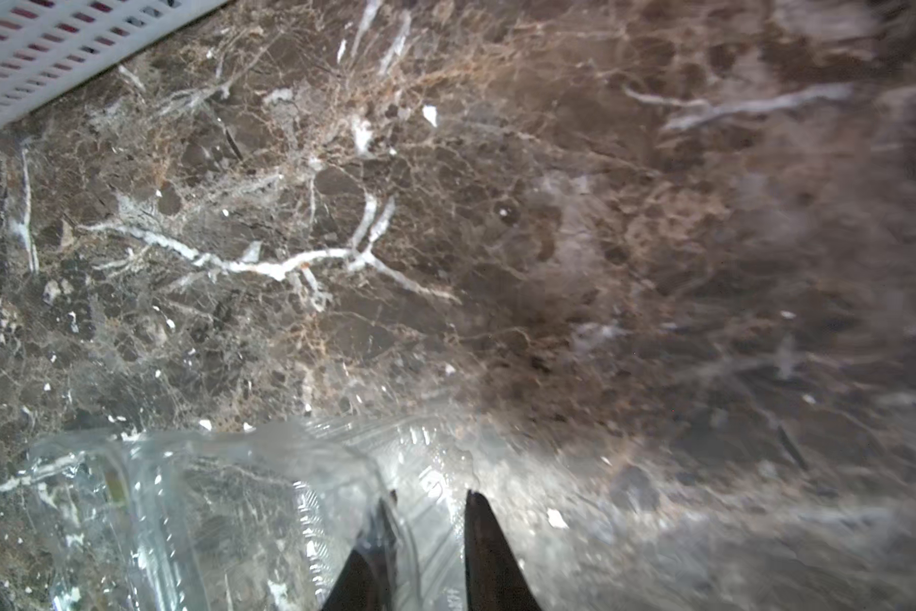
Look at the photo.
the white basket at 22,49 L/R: Left
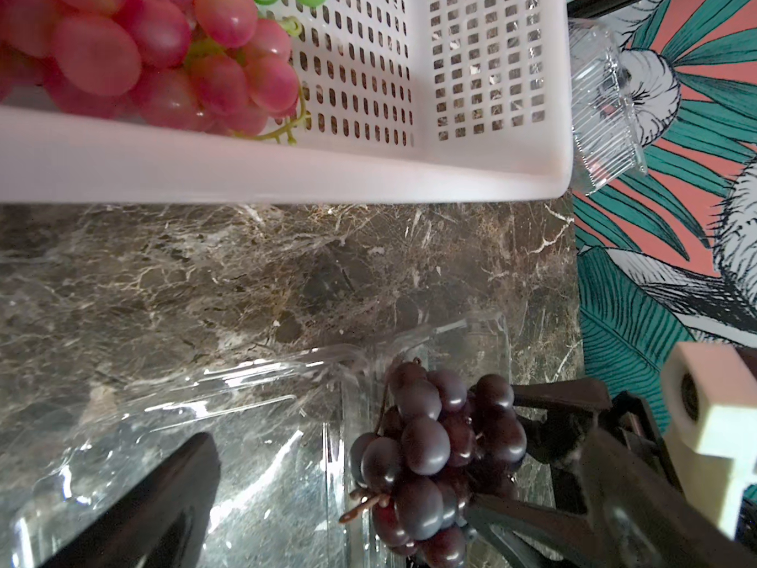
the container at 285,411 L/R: Left
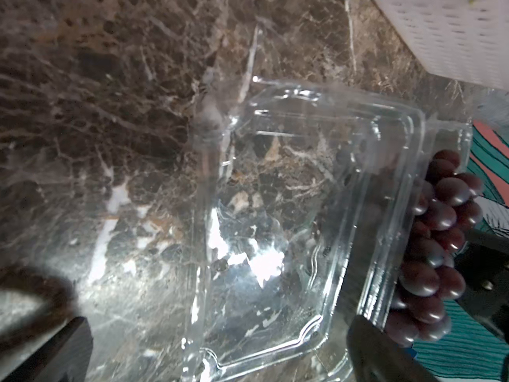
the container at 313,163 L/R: Right
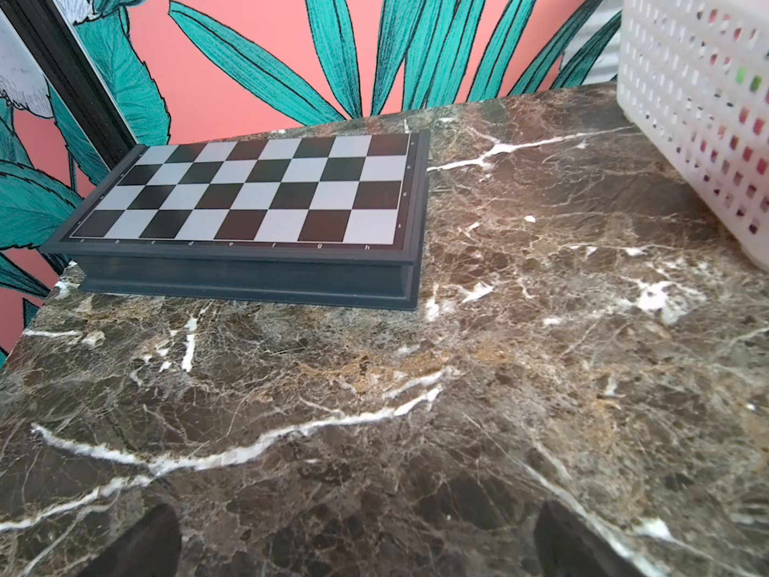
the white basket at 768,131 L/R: Right
